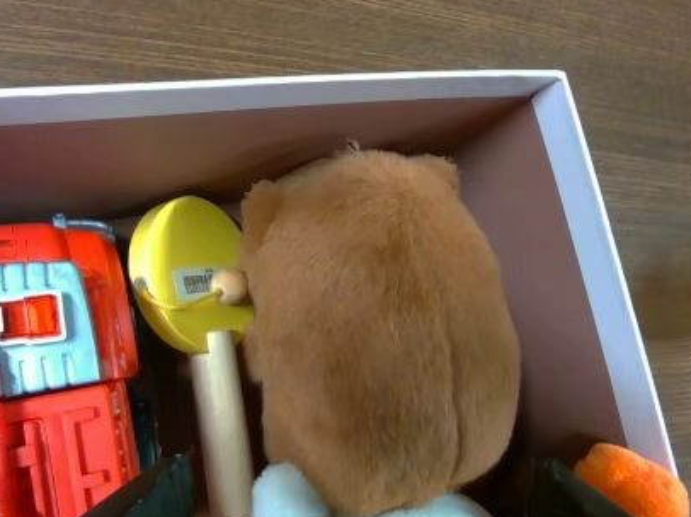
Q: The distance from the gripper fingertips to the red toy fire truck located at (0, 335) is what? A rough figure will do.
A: 0.08 meters
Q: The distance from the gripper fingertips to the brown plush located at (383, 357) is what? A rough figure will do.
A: 0.05 meters
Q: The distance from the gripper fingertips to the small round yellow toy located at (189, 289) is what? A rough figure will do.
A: 0.09 meters
